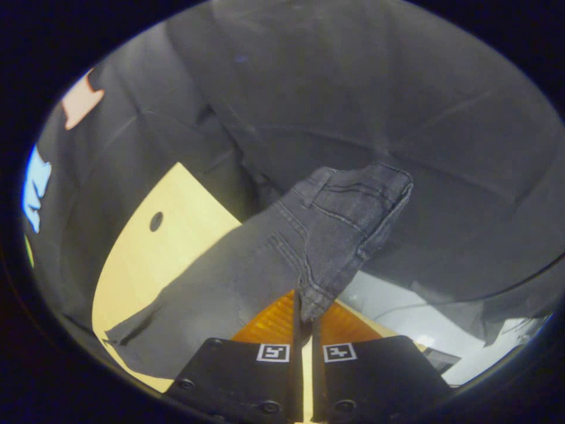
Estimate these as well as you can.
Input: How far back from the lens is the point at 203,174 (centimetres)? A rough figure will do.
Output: roughly 62 centimetres
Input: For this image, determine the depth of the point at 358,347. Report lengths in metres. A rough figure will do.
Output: roughly 0.06 metres
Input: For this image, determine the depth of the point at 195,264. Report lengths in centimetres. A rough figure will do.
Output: roughly 31 centimetres
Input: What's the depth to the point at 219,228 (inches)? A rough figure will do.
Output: roughly 14 inches
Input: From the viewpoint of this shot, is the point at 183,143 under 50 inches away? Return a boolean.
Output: true
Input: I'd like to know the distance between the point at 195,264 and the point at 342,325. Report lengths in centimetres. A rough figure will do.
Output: roughly 30 centimetres
